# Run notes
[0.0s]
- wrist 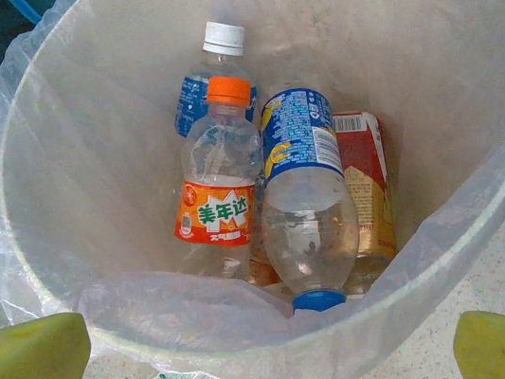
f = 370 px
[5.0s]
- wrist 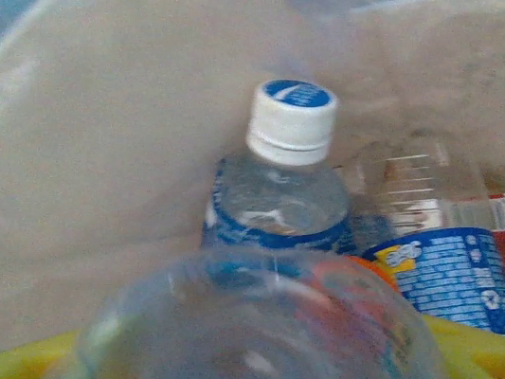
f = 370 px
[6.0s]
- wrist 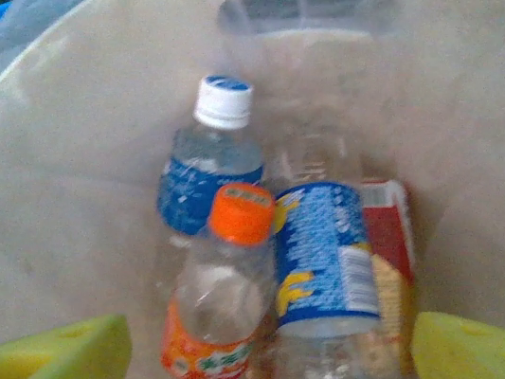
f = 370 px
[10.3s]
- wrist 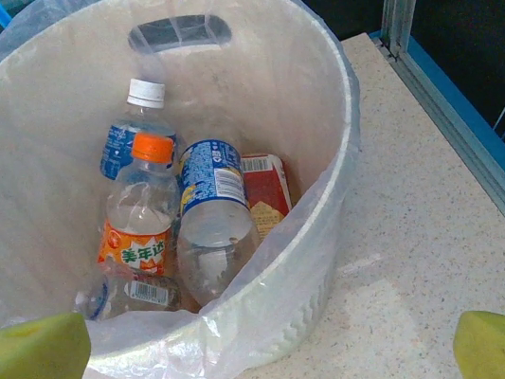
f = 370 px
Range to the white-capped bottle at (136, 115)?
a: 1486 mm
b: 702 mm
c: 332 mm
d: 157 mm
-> c
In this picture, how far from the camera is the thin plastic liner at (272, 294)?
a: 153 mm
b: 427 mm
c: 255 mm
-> a
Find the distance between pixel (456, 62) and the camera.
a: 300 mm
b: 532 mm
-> b
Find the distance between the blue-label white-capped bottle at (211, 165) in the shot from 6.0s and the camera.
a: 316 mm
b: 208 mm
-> b
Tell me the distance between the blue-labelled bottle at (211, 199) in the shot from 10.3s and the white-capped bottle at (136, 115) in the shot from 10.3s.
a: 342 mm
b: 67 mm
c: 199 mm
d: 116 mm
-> d
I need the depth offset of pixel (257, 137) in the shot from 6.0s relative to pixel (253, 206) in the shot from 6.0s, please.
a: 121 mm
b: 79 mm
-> b
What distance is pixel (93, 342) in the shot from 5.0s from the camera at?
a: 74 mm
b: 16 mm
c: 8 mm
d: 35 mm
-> a
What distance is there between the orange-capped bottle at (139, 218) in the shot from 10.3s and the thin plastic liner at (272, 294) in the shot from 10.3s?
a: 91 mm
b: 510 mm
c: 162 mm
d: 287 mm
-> c
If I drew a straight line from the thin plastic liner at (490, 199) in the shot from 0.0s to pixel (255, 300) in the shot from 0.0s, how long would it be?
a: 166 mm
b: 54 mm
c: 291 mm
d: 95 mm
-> d
